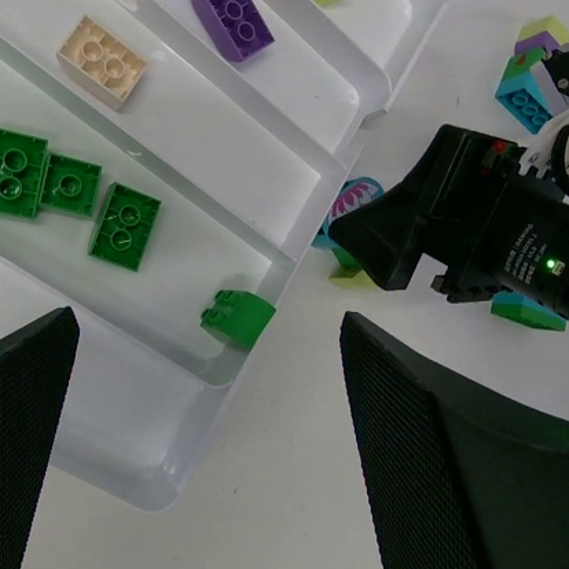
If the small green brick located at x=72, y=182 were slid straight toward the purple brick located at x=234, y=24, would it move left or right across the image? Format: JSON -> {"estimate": "right"}
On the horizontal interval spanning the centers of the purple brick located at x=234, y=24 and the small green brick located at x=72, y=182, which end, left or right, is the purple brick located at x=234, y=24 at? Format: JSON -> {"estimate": "right"}
